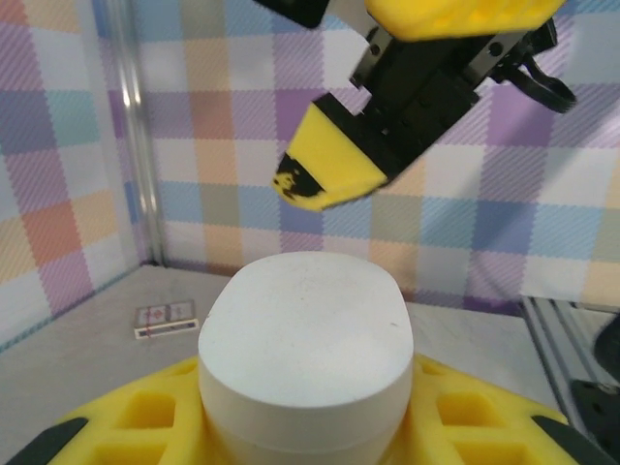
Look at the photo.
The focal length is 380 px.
**Question:** Could you check which is nearer to the camera, the small card at 165,320 or the case at 305,329?
**Answer:** case

**Question:** Could you check which is nearer to the camera, the spot at 134,212 or the spot at 178,371?
**Answer:** spot at 178,371

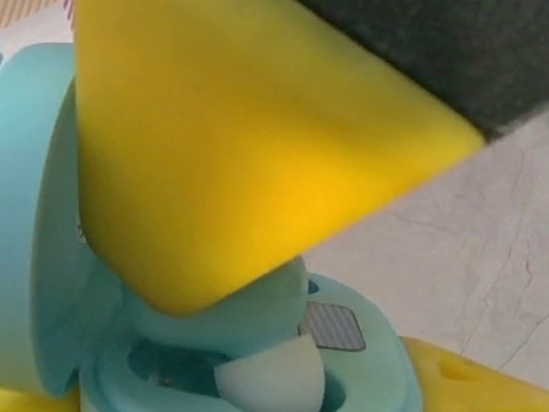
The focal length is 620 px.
**Question:** Could you check which is nearer to the camera, the spot at 261,229 or the spot at 363,340?
**Answer:** spot at 261,229

**Question:** Could you check which is nearer to the camera, the spot at 447,297 or the spot at 227,365?
**Answer:** spot at 227,365

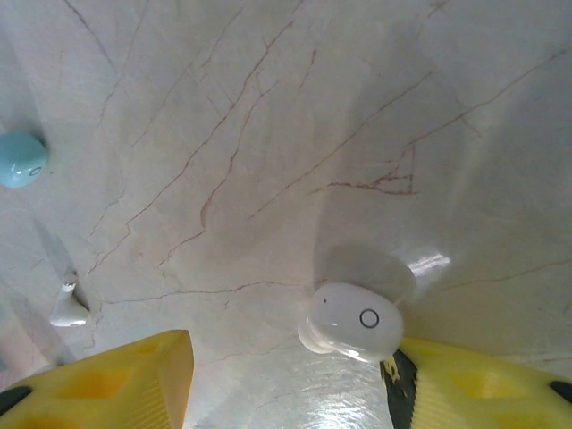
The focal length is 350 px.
**Question:** Could you check which is nearer to the camera, the pale blue earbud at 20,159 or the loose white earbud at 353,322?
**Answer:** loose white earbud

**Question:** Could you check which is nearer to the camera, the spot at 561,273 or the spot at 303,371?
**Answer:** spot at 561,273

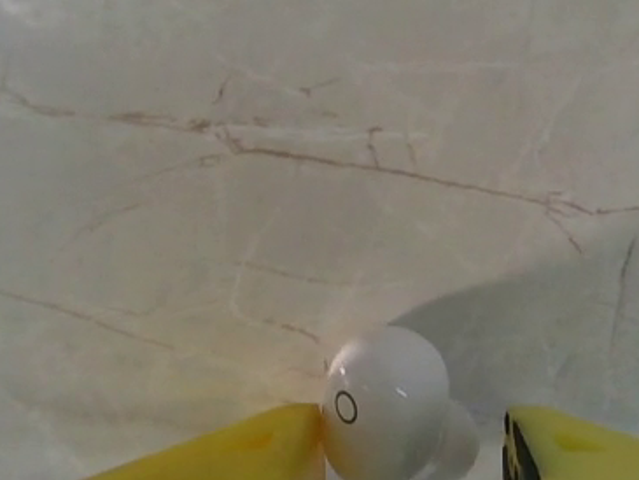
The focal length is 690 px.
**Question:** Could you check which is nearer to the camera, the spot at 627,354 or the spot at 56,102?
**Answer:** spot at 56,102

